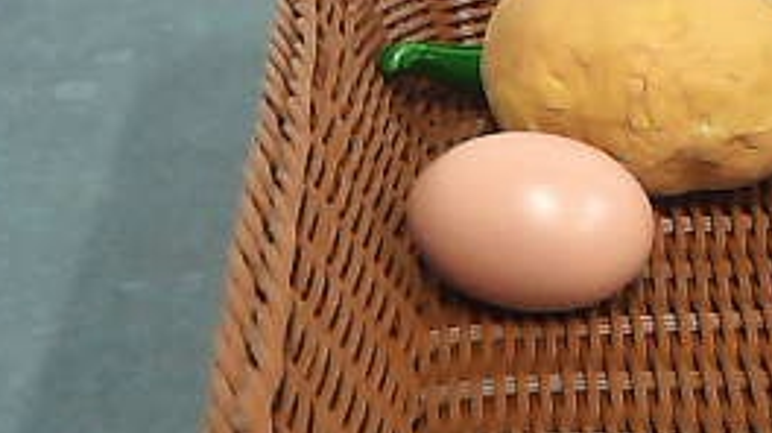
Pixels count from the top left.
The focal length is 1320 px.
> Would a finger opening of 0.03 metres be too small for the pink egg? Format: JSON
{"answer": true}
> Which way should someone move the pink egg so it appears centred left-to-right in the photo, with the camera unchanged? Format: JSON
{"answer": "left"}
